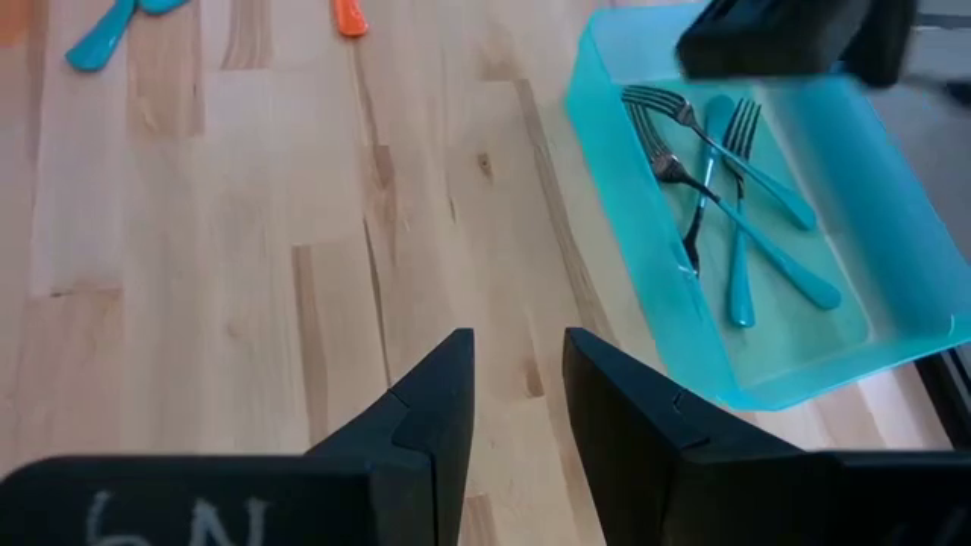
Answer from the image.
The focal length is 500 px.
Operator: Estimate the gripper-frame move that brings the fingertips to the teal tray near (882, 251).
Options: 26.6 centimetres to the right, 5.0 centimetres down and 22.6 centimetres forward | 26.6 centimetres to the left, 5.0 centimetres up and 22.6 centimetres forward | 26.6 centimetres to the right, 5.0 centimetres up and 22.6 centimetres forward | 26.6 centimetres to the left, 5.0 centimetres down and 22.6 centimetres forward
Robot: 26.6 centimetres to the right, 5.0 centimetres down and 22.6 centimetres forward
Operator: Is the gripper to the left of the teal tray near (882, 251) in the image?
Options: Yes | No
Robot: Yes
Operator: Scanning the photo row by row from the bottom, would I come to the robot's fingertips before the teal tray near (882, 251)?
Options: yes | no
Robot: yes
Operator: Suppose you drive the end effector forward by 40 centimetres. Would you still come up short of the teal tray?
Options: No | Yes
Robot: No
